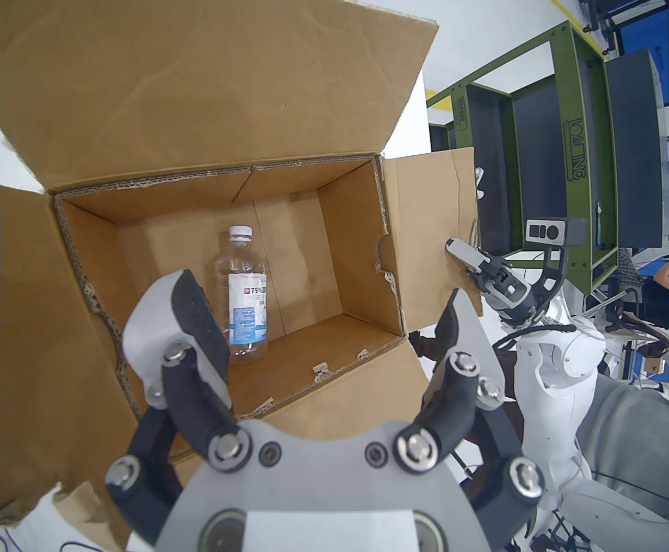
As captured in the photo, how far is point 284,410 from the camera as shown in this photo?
0.253 m

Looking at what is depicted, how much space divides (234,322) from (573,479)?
2.096 feet

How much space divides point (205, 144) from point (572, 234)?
40.4 cm

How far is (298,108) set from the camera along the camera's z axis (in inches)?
7.69

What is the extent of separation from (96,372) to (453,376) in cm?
21.5

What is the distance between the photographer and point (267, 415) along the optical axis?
0.247 m

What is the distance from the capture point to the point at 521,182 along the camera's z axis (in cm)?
103.1

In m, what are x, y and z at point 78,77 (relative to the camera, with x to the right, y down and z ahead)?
(-0.130, -0.106, 0.116)

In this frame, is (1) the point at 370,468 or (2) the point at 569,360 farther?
(2) the point at 569,360

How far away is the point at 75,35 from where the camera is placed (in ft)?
0.329

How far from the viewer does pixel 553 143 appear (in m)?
0.900

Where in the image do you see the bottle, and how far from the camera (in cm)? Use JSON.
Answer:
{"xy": [241, 298], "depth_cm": 32.1}

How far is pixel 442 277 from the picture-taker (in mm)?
344

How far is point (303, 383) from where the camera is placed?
0.276 metres

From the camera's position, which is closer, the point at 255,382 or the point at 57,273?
the point at 57,273

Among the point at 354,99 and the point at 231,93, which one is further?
the point at 354,99

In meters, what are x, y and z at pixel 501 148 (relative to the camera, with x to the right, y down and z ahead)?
(0.755, -0.556, 1.025)

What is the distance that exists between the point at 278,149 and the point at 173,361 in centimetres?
20.4
